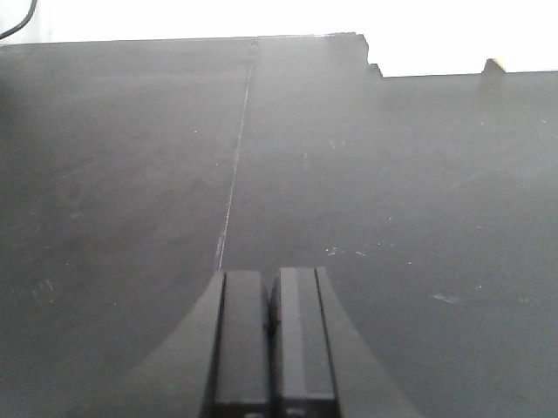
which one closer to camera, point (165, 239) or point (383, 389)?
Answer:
Point (383, 389).
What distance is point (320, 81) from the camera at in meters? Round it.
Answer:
~0.57 metres.
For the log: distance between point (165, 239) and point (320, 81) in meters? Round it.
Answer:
~0.33 metres.
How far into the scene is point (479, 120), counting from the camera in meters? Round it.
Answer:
~0.46 metres.
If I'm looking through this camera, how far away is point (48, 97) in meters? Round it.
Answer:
~0.57 metres.
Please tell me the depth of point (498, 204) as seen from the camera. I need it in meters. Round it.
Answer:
~0.35 metres.
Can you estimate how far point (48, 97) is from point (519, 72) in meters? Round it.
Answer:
~0.61 metres.
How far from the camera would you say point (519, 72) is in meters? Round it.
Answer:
~0.56 metres.
